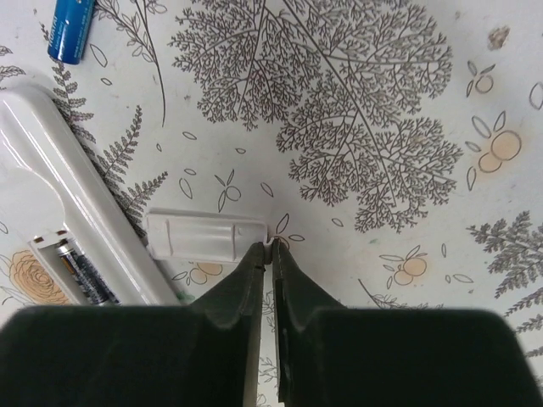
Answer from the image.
Please report the distance between the lens and pixel (83, 34).
Depth: 0.115 m.

depth of pixel (97, 381)
Around 0.030 m.

pixel (510, 96) further from lens than pixel (158, 390)
Yes or no?
yes

Estimate the camera's range to pixel (354, 270).
0.152 m.

Pixel (31, 188) and pixel (83, 34): distance?
My estimate is 0.062 m.

